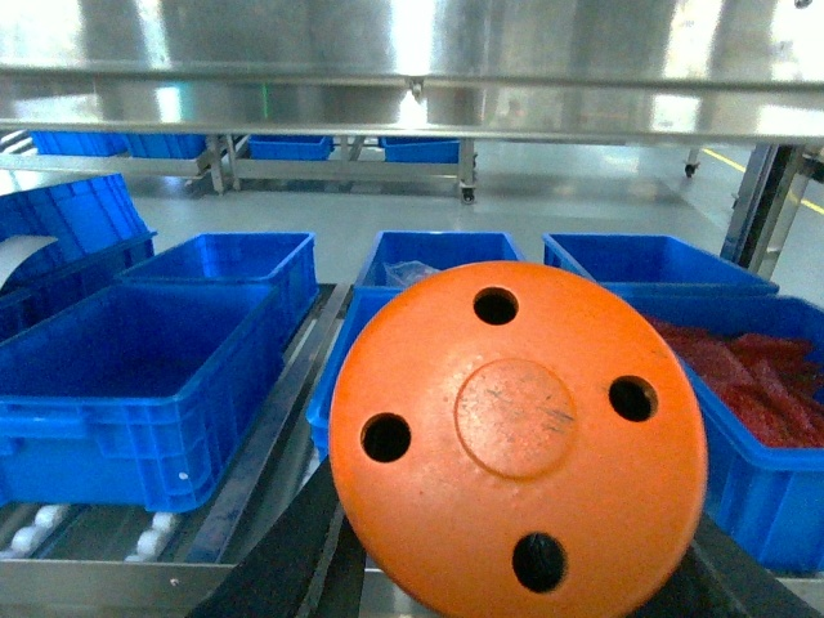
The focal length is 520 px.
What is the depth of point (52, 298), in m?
1.009
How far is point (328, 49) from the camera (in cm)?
27.8
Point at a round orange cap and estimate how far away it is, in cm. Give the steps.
Location: (515, 430)
Edges: (330, 440), (704, 440)
Size in pixels = 704 − 330 = 374 px
Real size ≈ 4.8 cm
Depth = focal length × real size / size in pixels = 520 × 4.8 / 374 = 6.7 cm
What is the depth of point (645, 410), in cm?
6.7
